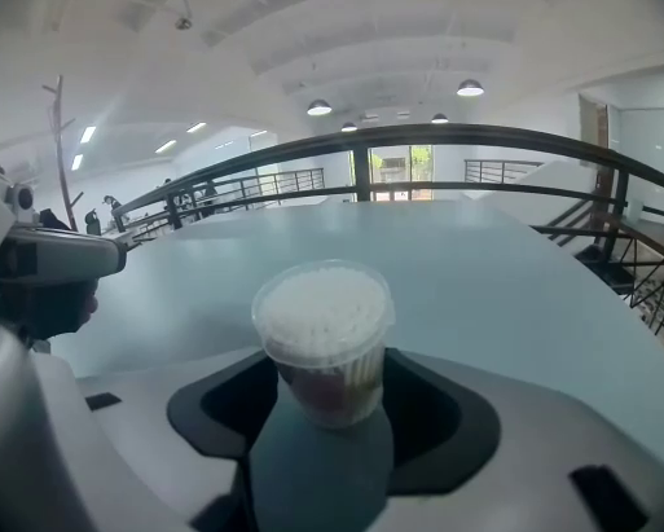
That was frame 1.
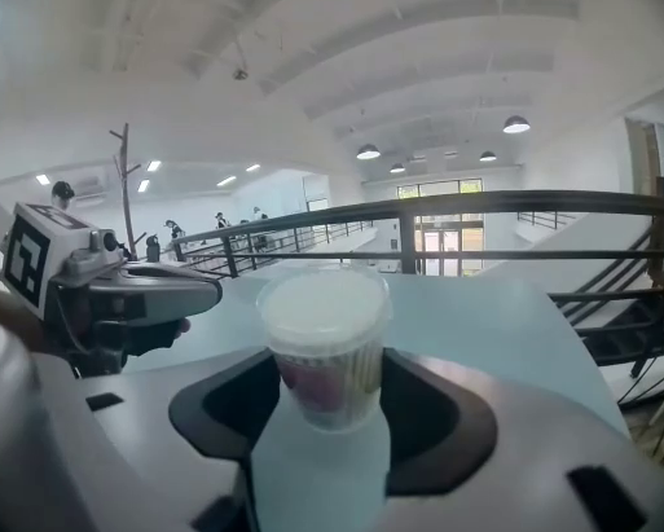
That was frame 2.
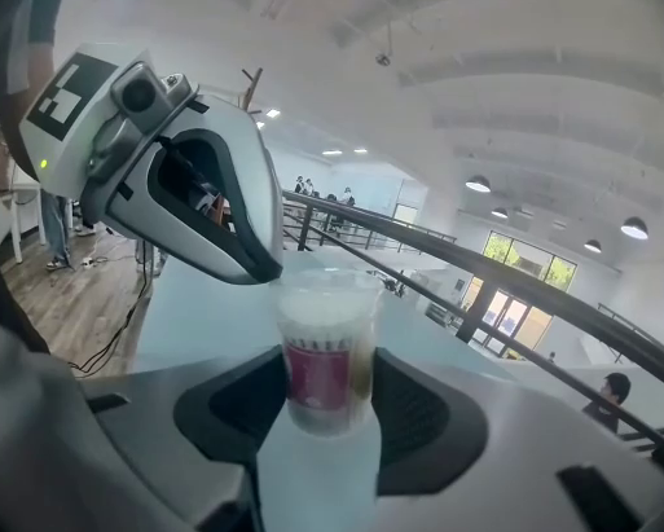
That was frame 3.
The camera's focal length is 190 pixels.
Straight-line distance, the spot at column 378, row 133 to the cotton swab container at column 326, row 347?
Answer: approx. 481.6 centimeters
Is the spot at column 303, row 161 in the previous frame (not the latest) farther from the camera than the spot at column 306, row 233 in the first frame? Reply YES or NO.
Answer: YES
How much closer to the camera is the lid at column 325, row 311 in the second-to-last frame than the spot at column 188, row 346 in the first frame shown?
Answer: 9.3 centimeters
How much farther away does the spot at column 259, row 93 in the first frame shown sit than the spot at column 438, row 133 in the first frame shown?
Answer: approx. 295.4 centimeters
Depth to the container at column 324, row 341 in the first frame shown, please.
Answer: approx. 6.7 centimeters
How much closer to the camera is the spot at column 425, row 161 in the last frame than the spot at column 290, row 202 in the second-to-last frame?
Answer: 128.8 centimeters
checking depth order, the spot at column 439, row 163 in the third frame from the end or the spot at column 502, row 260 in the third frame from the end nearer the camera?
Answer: the spot at column 502, row 260 in the third frame from the end
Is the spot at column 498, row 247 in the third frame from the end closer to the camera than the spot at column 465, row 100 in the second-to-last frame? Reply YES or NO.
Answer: YES
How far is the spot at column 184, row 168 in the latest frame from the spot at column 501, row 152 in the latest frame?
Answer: approx. 565.7 centimeters
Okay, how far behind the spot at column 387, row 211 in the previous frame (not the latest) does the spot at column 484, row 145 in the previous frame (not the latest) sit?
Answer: approx. 344.9 centimeters
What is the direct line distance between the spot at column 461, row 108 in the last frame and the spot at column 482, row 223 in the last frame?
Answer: approx. 375.7 centimeters
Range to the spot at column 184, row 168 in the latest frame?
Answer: approx. 10.1 centimeters
